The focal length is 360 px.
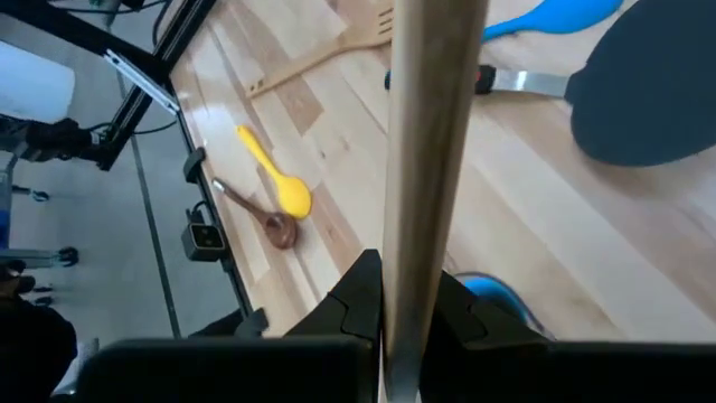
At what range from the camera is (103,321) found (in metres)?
2.548

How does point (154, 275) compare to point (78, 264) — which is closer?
point (154, 275)

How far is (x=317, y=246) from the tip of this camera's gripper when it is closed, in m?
0.317

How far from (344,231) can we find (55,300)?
3.890m

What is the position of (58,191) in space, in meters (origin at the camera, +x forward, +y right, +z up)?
(3.620, -3.014, 0.110)

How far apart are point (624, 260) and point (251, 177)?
0.435 metres

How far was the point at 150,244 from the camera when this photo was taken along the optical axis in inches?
92.40

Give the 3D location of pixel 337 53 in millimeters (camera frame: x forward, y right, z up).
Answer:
(454, -27, 187)

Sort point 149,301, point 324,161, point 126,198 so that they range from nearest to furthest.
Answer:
point 324,161 → point 149,301 → point 126,198

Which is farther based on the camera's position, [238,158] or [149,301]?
[149,301]

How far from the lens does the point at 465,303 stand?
2.75 inches

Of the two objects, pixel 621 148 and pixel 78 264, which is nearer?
pixel 621 148

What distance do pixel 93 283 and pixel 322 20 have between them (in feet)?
10.250

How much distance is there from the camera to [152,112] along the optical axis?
2.730ft

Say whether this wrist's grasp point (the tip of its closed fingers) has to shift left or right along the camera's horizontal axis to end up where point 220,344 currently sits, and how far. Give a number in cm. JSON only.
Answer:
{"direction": "left", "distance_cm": 2.4}

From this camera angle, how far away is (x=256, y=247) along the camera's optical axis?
481mm

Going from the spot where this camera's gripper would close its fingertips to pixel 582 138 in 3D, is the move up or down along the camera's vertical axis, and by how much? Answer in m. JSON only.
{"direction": "up", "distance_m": 0.066}

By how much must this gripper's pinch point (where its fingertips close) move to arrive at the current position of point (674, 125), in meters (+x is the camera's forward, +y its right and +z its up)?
(0.098, 0.171, 0.063)

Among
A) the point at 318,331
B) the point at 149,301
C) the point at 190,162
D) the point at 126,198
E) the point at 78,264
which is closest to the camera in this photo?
the point at 318,331

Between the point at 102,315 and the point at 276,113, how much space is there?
111.53 inches

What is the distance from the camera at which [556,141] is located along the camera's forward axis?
0.291m

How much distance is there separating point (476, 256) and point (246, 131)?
373mm

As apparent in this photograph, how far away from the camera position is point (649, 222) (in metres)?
0.247

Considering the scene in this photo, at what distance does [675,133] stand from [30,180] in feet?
18.118

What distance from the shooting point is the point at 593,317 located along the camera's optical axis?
0.256m

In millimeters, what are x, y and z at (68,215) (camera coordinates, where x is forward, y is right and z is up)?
(3341, -2689, -116)

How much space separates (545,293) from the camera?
0.276 metres
